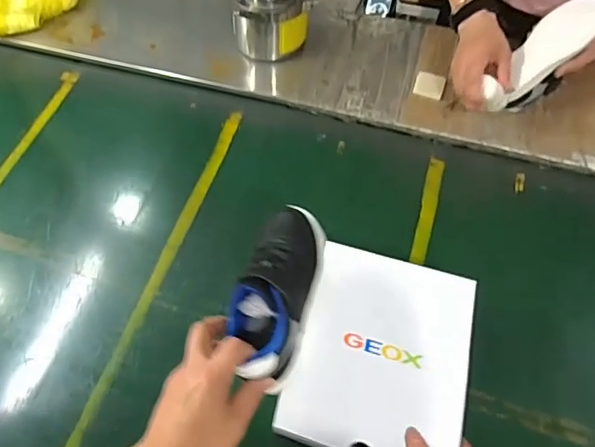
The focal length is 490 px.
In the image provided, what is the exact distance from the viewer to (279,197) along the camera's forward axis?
793mm

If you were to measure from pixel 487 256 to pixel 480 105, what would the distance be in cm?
22.6

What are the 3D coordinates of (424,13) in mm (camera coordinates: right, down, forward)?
(310, -520, 1242)

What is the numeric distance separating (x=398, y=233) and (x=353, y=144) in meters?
0.17

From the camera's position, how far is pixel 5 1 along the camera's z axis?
0.89 metres

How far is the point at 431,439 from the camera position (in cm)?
55.1

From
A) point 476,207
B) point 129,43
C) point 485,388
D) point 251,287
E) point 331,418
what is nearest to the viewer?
point 251,287

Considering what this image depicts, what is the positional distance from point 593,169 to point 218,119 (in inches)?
23.83

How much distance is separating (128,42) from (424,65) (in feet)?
1.85

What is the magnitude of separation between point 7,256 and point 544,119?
0.90 meters

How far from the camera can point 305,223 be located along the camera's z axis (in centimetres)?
55.9

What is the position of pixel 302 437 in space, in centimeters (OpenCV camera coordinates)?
(0.3, 22.9, 55.2)

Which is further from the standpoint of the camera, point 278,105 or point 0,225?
point 278,105

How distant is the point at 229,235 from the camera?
746mm

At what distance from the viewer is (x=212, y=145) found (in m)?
0.88

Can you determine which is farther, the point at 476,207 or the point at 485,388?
the point at 476,207

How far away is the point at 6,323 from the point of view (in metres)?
0.67

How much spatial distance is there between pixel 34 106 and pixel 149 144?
0.28 meters

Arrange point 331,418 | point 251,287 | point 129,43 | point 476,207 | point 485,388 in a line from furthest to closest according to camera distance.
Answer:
point 129,43 → point 476,207 → point 485,388 → point 331,418 → point 251,287

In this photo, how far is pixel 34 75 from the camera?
3.031ft

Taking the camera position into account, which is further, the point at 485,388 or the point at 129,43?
the point at 129,43

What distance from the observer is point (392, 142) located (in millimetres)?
851

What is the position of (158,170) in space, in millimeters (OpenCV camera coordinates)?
(-251, -96, 864)
